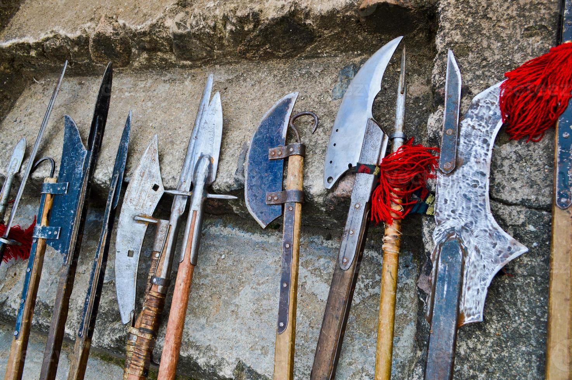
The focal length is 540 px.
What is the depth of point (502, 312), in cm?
100.4
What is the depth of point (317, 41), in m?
1.477
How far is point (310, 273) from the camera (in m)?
1.382
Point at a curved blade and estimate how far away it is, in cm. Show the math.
Pixel: (473, 206)
Edge pixels: (473, 321), (478, 95)
Apparent span = √((478 - 473)² + (321 - 95)²) = 226 px
Actual span ≈ 43.4 cm
Distance = focal length · actual span / apparent span = 540 · 43.4 / 226 = 103.7 cm
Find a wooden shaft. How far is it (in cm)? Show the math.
Pixel: (387, 299)
Edge pixels: (382, 379), (394, 202)
Apparent span = √((394 - 382)² + (379 - 202)²) = 177 px
Actual span ≈ 35.3 cm
Distance = focal length · actual span / apparent span = 540 · 35.3 / 177 = 107.7 cm
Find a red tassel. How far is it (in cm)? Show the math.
Pixel: (402, 179)
Edge pixels: (375, 220), (423, 147)
Apparent span = √((423 - 375)² + (220 - 147)²) = 87 px
Actual span ≈ 18.5 cm
Distance = focal length · actual span / apparent span = 540 · 18.5 / 87 = 114.8 cm
